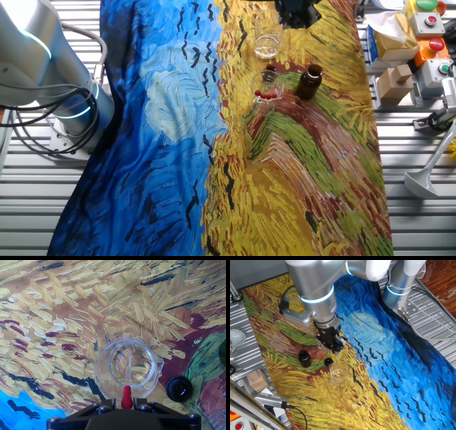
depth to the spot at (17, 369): 0.414 metres
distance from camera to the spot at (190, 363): 0.363 metres
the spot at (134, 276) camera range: 0.383 metres
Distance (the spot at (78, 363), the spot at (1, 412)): 0.174 metres
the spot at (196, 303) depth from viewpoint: 0.365 metres
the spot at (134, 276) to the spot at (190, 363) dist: 0.184 metres
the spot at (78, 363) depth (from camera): 0.395 metres
